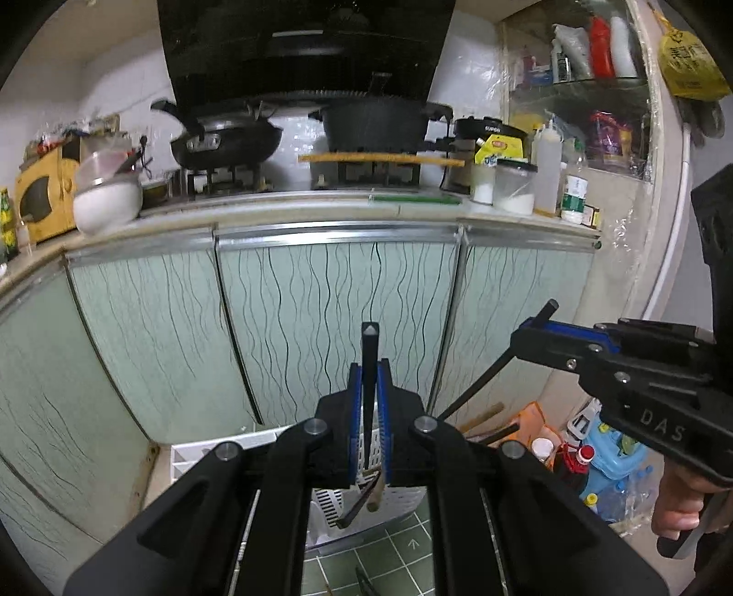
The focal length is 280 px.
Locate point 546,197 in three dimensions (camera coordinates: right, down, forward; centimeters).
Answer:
(44.3, -26.2, 55.4)

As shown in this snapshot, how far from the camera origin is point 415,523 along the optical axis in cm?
29.1

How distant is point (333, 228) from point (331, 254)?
48 millimetres

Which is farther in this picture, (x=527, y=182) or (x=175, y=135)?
(x=175, y=135)

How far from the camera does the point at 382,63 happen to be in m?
0.646

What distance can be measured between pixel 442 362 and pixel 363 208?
0.384 metres

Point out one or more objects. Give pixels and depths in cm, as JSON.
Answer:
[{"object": "black chopstick", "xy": [369, 361], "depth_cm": 11.2}]

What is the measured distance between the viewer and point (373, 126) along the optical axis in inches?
22.81

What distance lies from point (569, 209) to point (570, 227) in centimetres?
8.4

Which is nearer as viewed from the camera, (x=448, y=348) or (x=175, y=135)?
(x=448, y=348)

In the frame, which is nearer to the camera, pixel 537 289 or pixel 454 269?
pixel 454 269

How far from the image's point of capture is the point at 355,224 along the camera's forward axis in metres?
0.464

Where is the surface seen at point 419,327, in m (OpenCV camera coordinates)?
(0.112, 0.048, 0.580)

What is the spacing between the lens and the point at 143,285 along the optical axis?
44.1 centimetres

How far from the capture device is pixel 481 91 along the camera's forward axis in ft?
2.682

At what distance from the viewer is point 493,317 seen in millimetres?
581

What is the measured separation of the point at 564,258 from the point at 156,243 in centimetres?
88.0

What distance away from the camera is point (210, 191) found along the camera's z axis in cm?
58.4
